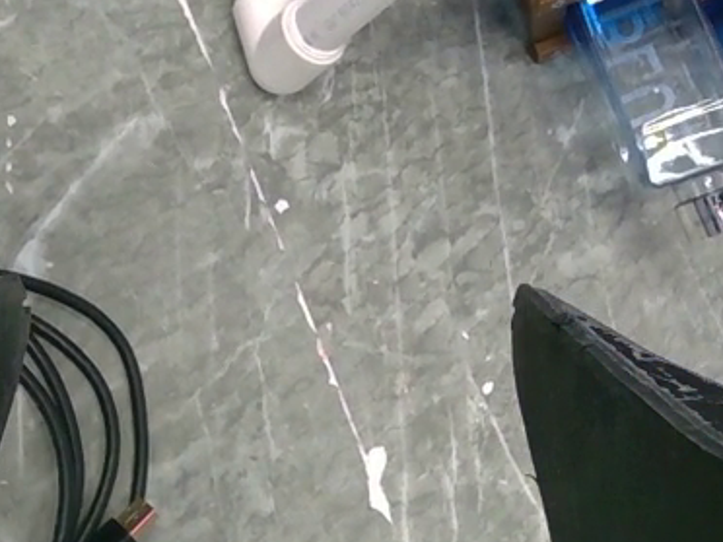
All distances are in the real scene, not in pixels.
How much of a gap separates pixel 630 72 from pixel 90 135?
0.999 feet

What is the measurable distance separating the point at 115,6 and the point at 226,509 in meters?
0.229

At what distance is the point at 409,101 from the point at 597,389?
0.366 metres

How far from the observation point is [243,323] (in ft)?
1.221

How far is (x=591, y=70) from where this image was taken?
0.555 metres

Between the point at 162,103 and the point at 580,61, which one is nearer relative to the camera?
the point at 162,103

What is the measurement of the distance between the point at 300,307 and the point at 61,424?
12.4 centimetres

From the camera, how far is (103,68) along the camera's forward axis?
1.192 ft

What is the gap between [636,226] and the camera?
541 millimetres

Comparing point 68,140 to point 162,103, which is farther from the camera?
point 162,103

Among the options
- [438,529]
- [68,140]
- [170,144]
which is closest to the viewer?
[68,140]

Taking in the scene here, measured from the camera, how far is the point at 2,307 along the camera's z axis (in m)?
0.135

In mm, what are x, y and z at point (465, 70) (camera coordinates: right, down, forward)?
(61, -118, 492)

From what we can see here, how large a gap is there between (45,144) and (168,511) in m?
0.158

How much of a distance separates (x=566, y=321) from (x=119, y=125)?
0.926 feet

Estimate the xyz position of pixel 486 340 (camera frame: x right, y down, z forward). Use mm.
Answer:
(64, 36, 448)

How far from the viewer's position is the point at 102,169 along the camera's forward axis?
1.156 ft

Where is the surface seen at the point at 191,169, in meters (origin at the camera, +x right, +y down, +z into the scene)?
(-0.078, -0.046, 0.376)

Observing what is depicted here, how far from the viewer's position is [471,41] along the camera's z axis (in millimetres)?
502

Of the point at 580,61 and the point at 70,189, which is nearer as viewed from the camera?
the point at 70,189

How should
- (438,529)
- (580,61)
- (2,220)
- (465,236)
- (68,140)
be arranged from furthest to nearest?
(580,61), (465,236), (438,529), (68,140), (2,220)

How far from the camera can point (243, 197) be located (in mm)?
388

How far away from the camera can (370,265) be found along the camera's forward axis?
16.50 inches
